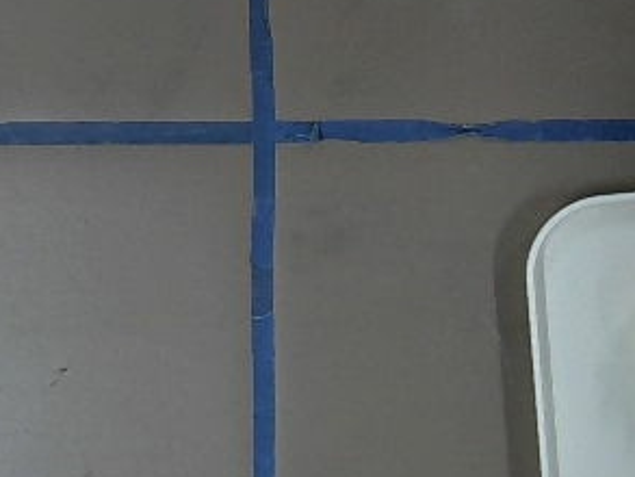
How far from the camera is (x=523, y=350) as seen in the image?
1.542 ft

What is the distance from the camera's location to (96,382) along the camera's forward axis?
0.47 meters

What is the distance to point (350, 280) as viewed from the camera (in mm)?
465

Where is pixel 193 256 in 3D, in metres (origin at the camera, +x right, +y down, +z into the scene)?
(-0.057, 0.009, 0.463)

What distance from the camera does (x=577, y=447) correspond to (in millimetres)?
473

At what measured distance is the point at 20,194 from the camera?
0.46 meters

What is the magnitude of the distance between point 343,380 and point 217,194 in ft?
0.34

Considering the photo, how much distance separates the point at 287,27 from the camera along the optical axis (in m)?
0.45

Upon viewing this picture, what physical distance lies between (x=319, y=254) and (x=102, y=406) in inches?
4.89

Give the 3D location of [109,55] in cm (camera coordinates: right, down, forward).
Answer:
(-9.3, -8.2, 45.4)

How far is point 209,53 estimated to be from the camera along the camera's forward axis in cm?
45.5

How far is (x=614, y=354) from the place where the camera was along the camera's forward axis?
1.538 ft

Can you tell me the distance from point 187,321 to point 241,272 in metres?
0.03

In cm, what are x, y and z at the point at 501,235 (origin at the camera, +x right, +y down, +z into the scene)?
(8.4, -0.1, 46.5)

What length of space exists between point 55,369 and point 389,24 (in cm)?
22.0

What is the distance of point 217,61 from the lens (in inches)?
17.91

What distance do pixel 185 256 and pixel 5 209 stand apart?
3.33 inches

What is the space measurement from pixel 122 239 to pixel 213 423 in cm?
9.6
